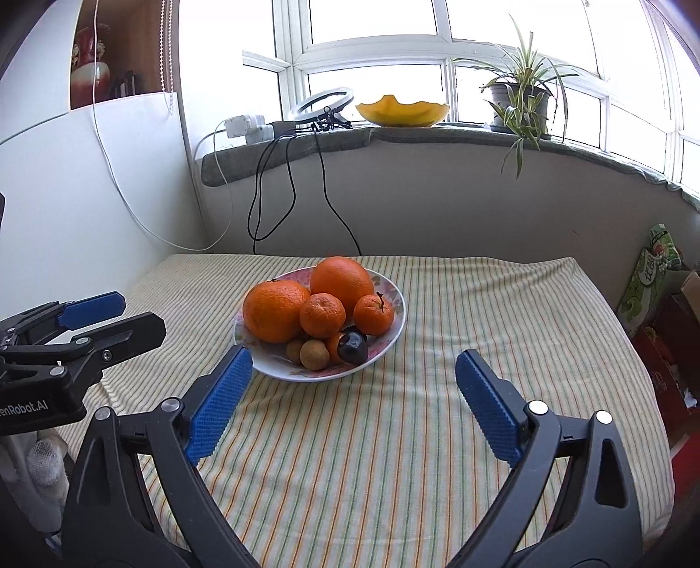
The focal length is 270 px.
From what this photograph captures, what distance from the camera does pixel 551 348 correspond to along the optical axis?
0.220 m

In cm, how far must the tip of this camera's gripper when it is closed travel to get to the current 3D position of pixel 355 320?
11.0

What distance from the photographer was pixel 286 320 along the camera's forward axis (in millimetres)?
231

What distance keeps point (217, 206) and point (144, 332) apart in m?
0.572

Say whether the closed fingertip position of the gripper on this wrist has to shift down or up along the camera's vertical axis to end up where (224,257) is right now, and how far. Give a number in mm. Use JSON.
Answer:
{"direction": "up", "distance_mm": 72}

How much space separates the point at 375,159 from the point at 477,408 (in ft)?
1.532

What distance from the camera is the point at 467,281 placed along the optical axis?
0.334 m

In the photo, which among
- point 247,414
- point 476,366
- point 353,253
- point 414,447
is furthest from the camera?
point 353,253

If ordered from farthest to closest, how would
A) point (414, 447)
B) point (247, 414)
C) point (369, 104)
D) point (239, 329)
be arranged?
point (369, 104) > point (239, 329) > point (247, 414) > point (414, 447)

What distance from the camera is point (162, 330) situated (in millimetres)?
113

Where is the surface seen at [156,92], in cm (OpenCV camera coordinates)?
(-45.5, -43.1, 39.2)

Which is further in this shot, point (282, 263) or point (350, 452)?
point (282, 263)

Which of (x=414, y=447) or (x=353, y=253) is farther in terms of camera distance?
(x=353, y=253)

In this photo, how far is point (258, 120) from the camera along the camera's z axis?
0.513 meters

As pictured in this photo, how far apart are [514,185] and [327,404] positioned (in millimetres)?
487

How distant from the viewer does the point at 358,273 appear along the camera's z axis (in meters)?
0.265

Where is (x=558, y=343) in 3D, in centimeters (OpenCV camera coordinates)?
(22.5, 7.3, 22.2)

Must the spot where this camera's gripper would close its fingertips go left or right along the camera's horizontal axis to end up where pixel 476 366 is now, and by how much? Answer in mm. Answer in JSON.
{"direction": "right", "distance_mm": 45}

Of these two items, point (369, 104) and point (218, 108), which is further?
point (218, 108)

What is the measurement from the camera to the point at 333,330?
22.2 cm

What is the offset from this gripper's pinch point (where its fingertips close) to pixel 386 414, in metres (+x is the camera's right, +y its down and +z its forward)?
(0.026, 0.073, 0.063)

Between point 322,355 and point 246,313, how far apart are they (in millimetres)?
84

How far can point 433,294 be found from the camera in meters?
0.321

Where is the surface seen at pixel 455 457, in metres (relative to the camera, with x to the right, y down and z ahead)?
(0.075, 0.131, 0.151)

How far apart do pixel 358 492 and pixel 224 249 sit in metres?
0.641

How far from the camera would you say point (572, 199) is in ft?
1.312

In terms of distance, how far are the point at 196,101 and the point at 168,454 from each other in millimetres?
770
